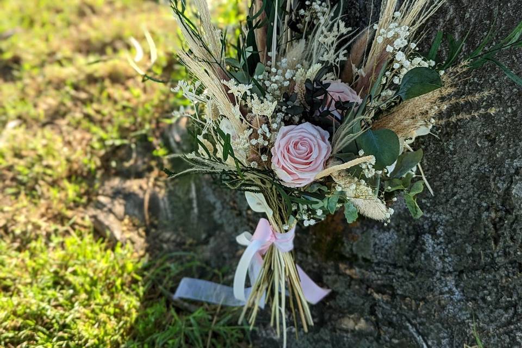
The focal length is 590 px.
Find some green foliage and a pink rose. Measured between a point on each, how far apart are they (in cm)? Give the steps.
Green foliage: pixel (380, 146), depth ≈ 50.9 cm
Pink rose: pixel (300, 153), depth ≈ 50.8 cm
Difference in the image plane ≈ 6.9 cm
Depth difference = 50.9 - 50.8 = 0.1 cm
Straight-line distance = sqrt(difference in the image plane^2 + depth difference^2) = sqrt(6.9^2 + 0.1^2) = 6.9 cm
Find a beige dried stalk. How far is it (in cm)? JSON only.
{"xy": [432, 106], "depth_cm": 52.0}
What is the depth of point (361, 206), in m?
0.555
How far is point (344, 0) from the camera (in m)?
0.609
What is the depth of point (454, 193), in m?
0.609
